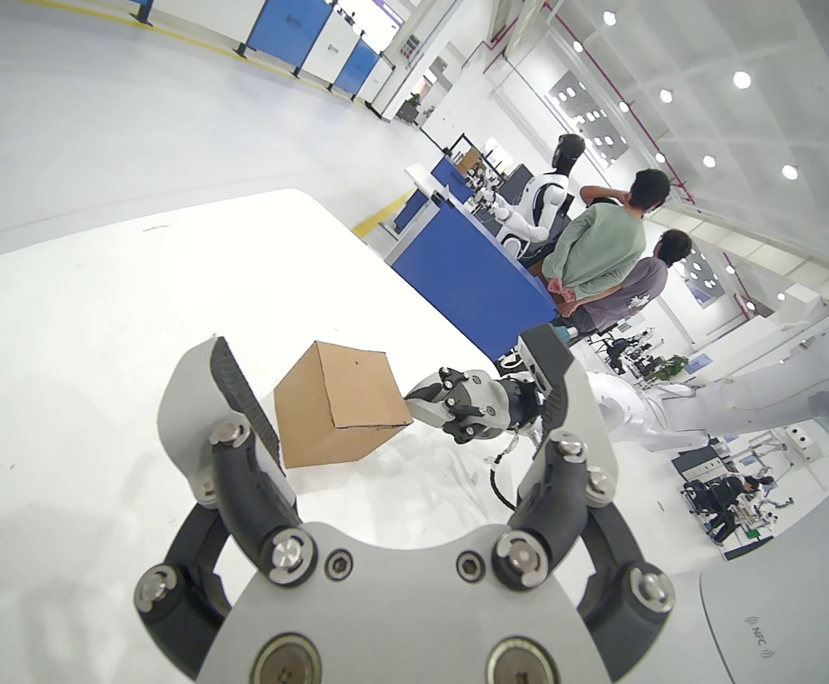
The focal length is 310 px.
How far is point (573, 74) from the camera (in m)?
5.46
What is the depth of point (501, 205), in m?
2.09
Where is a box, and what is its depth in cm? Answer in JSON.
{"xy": [338, 405], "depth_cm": 23.6}
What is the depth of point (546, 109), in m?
5.72
